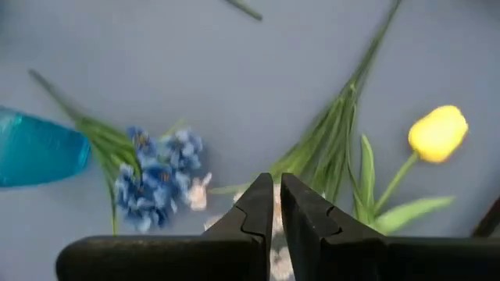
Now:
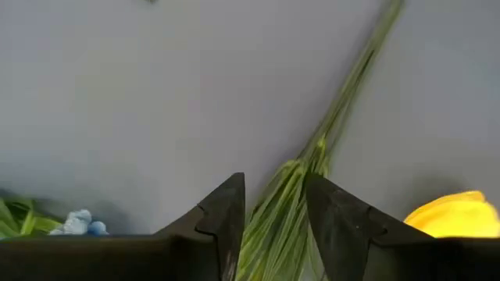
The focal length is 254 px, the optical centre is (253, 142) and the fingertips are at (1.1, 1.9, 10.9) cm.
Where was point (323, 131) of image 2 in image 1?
[354, 79]
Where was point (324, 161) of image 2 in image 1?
[354, 100]
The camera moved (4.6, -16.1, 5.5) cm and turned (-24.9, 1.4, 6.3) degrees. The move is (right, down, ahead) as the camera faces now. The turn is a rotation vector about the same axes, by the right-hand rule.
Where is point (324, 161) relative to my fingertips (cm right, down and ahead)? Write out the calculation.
Match in image 1: (354, 100)
Lens distortion: small
Corrected for the turn = (354, 100) rotated by (24.9, -1.4, -6.3) degrees = (354, -44)
Shift in y = -44 − 161 = -205 px
Pixels from centre = -44 − 142 = -186 px
Depth = (focal length × move down − pixels from centre × move ahead) / shift = (254 × (-16.1) − (-186) × 5.5) / (-205) = (-4089.4 − (-1023)) / (-205) = -3066.4 / (-205) = 15.0 cm
Right of the camera = (x − centre x) × depth / focal length = (324 − 253) × 15.0 / 254 = 4.2 cm
Down from the camera = (y − centre y) × depth / focal length = (161 − 142) × 15.0 / 254 = 1.1 cm
Offset = (right, down, depth) − fingertips = (4.2, 1.1, 15.0) − (1.1, 1.9, 10.9) = (3.1, -0.8, 4.1) cm
Between the fingers? no
